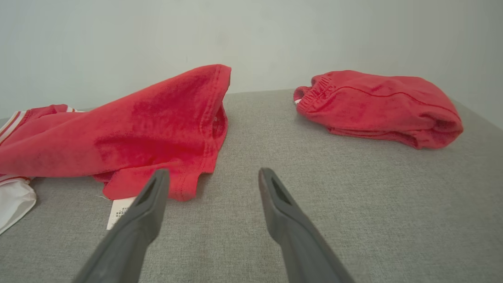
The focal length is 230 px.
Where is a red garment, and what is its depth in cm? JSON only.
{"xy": [394, 108], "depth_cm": 22.3}
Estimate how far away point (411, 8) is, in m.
0.44
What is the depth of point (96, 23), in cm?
50.0
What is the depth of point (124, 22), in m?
0.50
